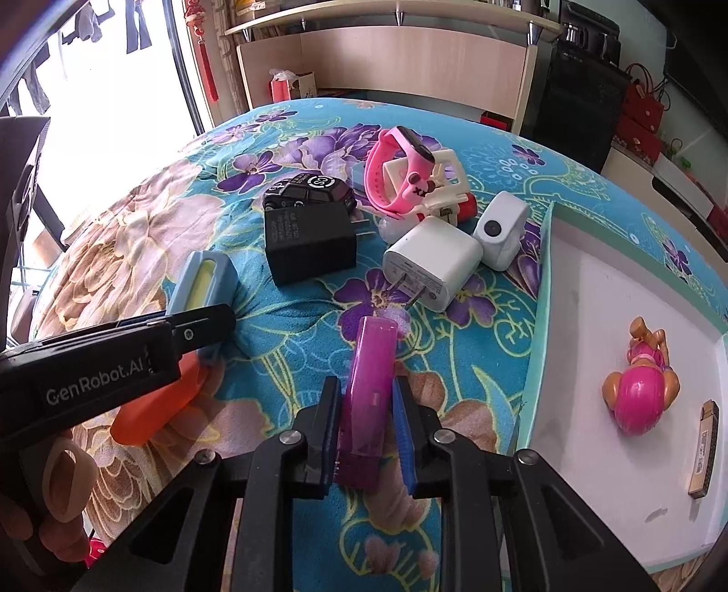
In the real world, how wide is the black charger @ (309,241) (millimetres)?
51 mm or so.
Is the black charger @ (309,241) or is the pink lighter @ (367,399) the farther one from the camera?
the black charger
Range to the pink watch @ (421,161) (millimetres)?
Roughly 136 mm.
